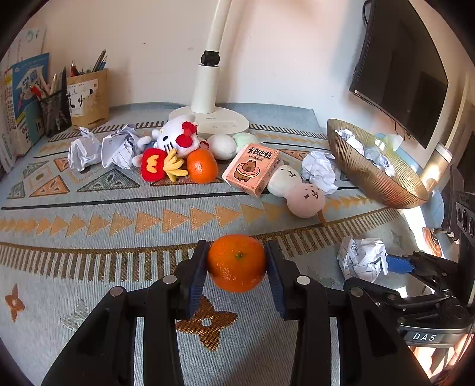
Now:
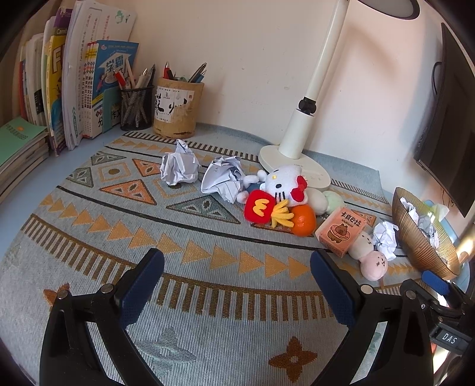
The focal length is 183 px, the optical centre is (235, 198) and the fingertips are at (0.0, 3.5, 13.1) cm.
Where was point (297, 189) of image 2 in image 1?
[183, 135]
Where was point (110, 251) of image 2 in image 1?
[38, 244]
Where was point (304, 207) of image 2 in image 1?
[198, 152]
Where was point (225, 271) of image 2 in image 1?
[122, 234]
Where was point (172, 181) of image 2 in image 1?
[81, 166]
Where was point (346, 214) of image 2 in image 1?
[254, 149]
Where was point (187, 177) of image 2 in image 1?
[90, 158]
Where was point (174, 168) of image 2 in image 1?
[79, 154]
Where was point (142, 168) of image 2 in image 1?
[60, 164]
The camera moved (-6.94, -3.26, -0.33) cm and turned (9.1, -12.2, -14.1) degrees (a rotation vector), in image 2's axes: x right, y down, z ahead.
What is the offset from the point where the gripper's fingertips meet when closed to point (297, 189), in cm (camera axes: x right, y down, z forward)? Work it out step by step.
Same point in image 1: (183, 135)
Lens distortion: too large to triangulate
Depth by eye ≈ 19.1 cm
Right of the camera ≈ 6.8 cm
Down from the camera ≈ -0.9 cm
From the fingertips = (right, down, depth) - fingertips = (6.8, -0.9, 19.1) - (0.0, 3.5, 13.1) = (6.8, -4.4, 6.0) cm
Between the fingers? no
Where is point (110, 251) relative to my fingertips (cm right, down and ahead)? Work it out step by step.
Same point in image 1: (38, 244)
Lens distortion: too large to triangulate
Depth by eye ≈ 13.6 cm
Right of the camera ≈ -11.7 cm
Down from the camera ≈ 5.0 cm
From the fingertips = (right, down, depth) - fingertips = (-11.7, 5.0, 13.6) - (0.0, 3.5, 13.1) = (-11.7, 1.5, 0.5) cm
Between the fingers? no
